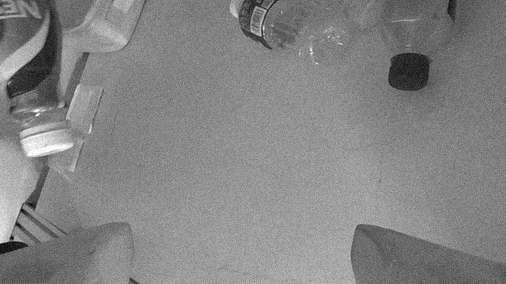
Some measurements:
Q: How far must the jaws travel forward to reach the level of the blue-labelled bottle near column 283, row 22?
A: Approx. 0.280 meters.
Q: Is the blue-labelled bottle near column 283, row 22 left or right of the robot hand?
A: Right, no doubt.
